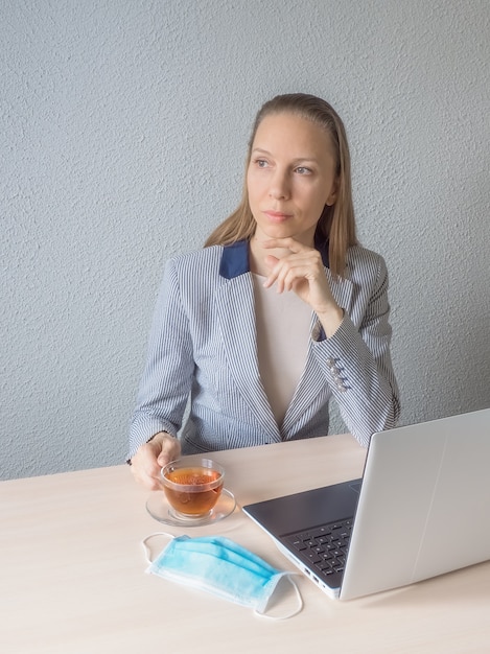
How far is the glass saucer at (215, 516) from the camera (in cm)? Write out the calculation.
Edge pixels: (146, 510), (236, 506)
Physical size ~ 13.4 cm
Apparent size = sqrt((236 - 146)**2 + (510 - 506)**2) = 90 px
Focal length ~ 720 px
Depth = focal length * physical size / apparent size = 720 * 13.4 / 90 = 107.2 cm
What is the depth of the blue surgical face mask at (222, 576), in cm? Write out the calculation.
Edge pixels: (142, 540), (303, 605)
Physical size ~ 21.8 cm
Apparent size = sqrt((303 - 142)**2 + (605 - 540)**2) = 174 px
Depth = focal length * physical size / apparent size = 720 * 21.8 / 174 = 90.2 cm
